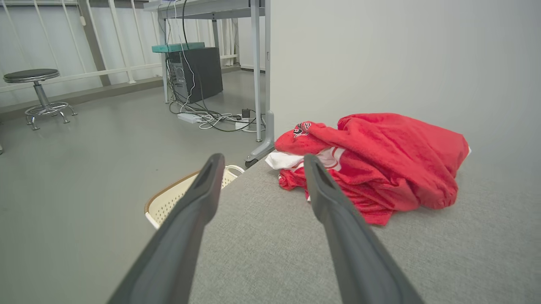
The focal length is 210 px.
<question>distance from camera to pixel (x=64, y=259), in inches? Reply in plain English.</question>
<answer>The depth of pixel (x=64, y=259) is 26.3 inches.</answer>
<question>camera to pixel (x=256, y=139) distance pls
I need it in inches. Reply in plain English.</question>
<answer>From where the picture was taken, pixel (x=256, y=139) is about 51.5 inches away.</answer>
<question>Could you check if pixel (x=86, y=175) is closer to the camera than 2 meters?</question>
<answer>yes</answer>
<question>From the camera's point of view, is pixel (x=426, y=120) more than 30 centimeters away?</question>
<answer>yes</answer>
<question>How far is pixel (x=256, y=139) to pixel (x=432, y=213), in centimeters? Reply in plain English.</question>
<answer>In the real scene, pixel (x=256, y=139) and pixel (x=432, y=213) are separated by 109.6 centimeters, point to point.</answer>
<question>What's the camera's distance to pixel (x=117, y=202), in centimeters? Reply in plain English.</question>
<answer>Pixel (x=117, y=202) appears at a camera distance of 89.7 centimeters.</answer>
